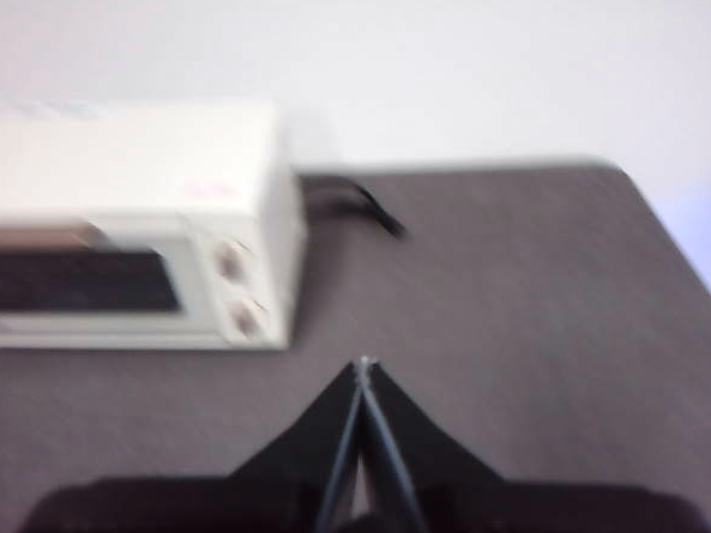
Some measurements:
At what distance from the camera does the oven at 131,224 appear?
Roughly 48.6 cm
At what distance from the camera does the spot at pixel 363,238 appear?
Roughly 76.1 cm
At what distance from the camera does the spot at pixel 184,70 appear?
Roughly 79.5 cm
